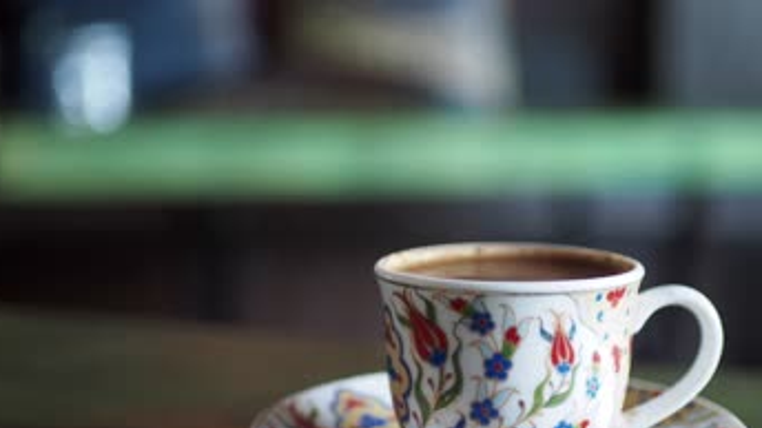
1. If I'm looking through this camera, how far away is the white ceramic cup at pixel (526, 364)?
It's 408 millimetres away.
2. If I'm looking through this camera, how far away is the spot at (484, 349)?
It's 407 millimetres away.
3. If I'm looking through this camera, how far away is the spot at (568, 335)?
It's 409 millimetres away.
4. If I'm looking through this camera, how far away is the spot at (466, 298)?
It's 403 millimetres away.
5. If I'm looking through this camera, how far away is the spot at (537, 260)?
It's 446 millimetres away.
